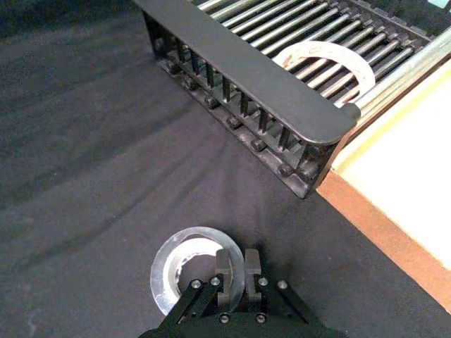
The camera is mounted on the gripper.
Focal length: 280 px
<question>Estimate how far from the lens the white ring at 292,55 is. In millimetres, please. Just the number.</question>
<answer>275</answer>
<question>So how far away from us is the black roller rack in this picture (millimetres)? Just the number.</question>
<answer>145</answer>
